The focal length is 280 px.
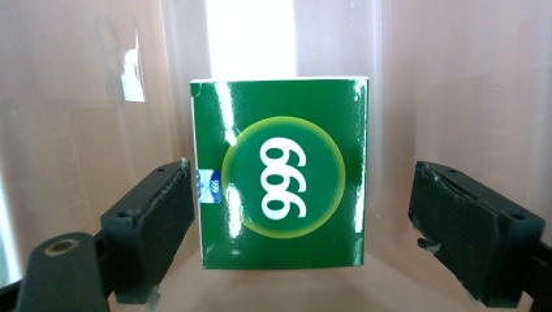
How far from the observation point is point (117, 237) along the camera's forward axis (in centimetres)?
6.5

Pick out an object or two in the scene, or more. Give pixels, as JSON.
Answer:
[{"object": "green carton", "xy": [283, 173]}]

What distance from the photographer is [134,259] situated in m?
0.067

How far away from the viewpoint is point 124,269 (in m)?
0.068
